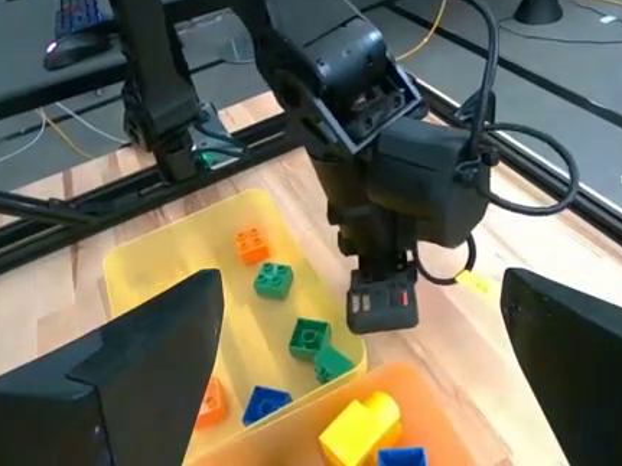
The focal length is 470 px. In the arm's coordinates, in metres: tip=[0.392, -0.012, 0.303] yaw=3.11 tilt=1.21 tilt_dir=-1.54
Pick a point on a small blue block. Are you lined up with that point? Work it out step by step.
Small blue block: at (267, 400)
Going straight down, the gripper lands: below the image
Gap right in the image ≈ -0.111 m
Gap up in the image ≈ 0.122 m
Image right, in the arm's axes = (cos(yaw), sin(yaw)) = (cos(3.11), sin(3.11)) = (-1.000, 0.032)
Image up, in the arm's axes = (-sin(yaw), cos(yaw)) = (-0.032, -1.000)
Move = gap right * image right + gap up * image up = -0.111 * (-1.000, 0.032) + 0.122 * (-0.032, -1.000) = (0.107, -0.126) m
Goal = tip + move = (0.392, -0.012) + (0.107, -0.126) = (0.499, -0.138) m
Length of the move = sqrt(0.107^2 + (-0.126)^2) = 0.165 m
Lined up (within 0.02 m)? 0.165 >= 0.02, so no
